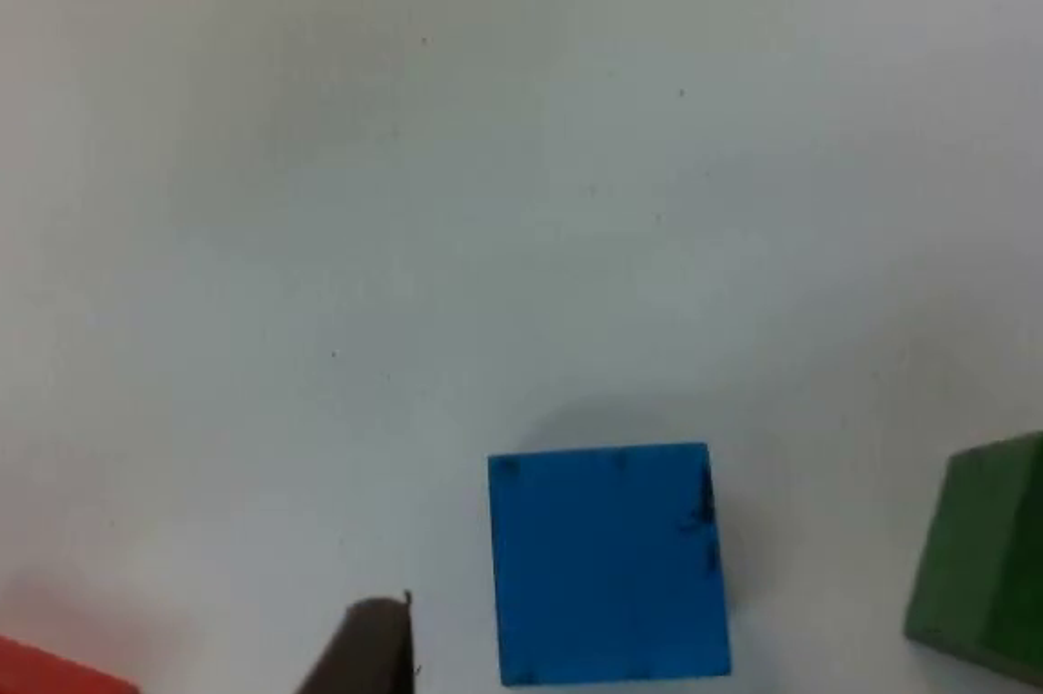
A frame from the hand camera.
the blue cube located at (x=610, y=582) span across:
4.6 cm
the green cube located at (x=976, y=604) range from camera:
23.7 cm
